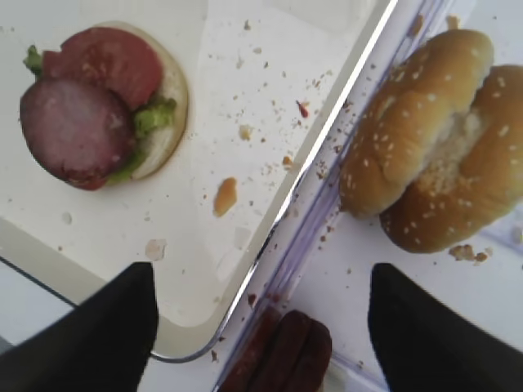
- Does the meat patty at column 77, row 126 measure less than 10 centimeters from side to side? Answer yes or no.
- yes
